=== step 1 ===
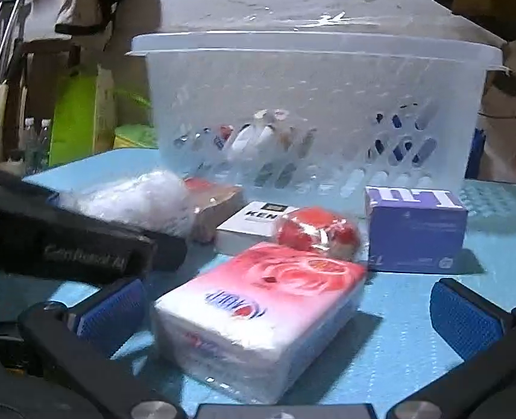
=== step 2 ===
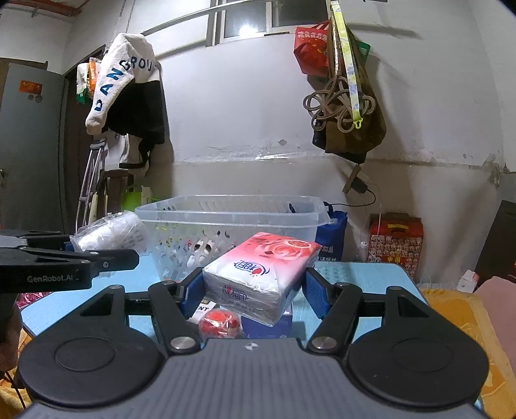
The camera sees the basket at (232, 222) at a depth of 0.287 m.
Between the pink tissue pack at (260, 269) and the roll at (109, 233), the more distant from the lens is the roll.
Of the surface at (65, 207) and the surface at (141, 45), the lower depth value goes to the surface at (141, 45).
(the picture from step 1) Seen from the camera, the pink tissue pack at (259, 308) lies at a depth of 0.143 m.
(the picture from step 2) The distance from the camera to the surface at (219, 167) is 1.195 m.
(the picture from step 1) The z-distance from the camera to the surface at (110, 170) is 0.446 m.
